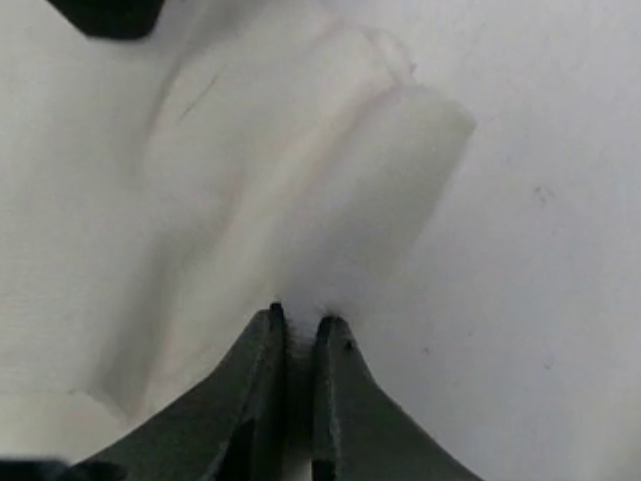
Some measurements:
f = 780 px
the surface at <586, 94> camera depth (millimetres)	191
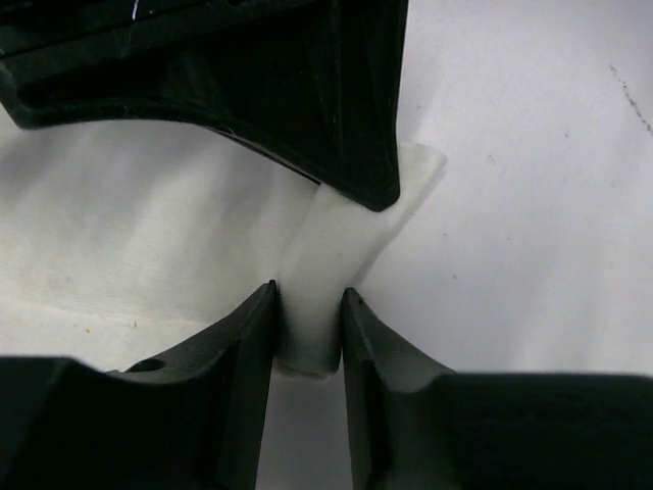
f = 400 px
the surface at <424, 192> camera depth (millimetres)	177
